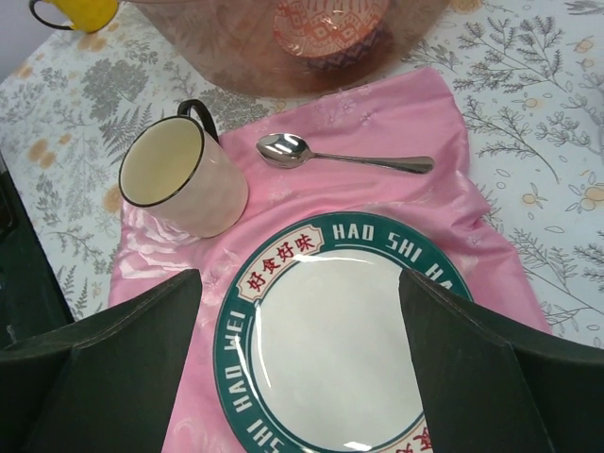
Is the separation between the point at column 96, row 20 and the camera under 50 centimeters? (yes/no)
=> No.
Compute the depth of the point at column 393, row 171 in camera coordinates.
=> Around 32.5 centimeters.
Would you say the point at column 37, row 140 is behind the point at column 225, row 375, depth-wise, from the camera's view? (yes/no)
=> Yes.
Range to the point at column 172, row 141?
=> I'd estimate 33.4 centimeters.
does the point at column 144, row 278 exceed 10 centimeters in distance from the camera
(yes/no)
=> Yes.
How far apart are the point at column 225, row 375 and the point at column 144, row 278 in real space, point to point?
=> 12.8 centimeters
